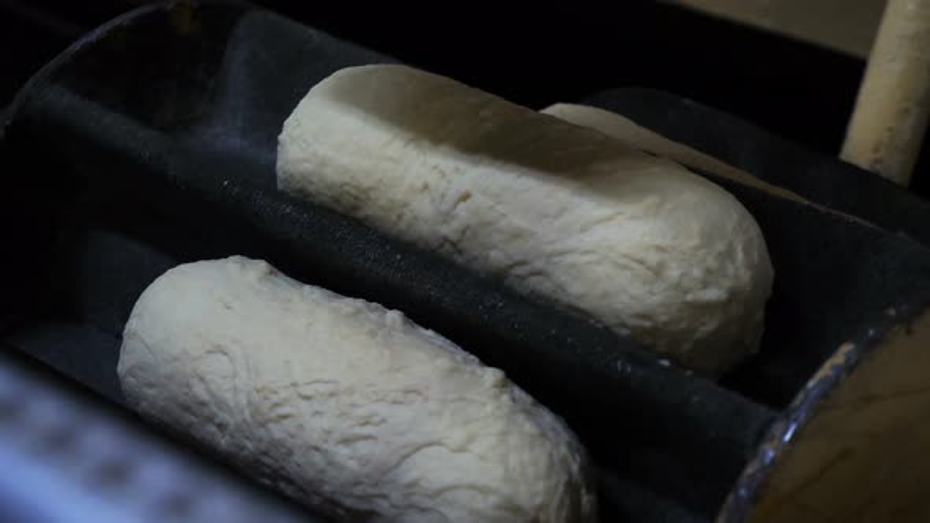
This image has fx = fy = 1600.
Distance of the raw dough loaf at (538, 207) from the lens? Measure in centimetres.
~68.5 cm.

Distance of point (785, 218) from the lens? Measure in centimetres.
~69.7 cm.

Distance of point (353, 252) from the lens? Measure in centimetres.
~67.2 cm.

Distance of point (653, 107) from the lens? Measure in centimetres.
~89.4 cm.

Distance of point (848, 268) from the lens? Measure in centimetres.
~67.8 cm.

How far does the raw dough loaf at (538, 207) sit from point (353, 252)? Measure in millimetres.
~82 mm.

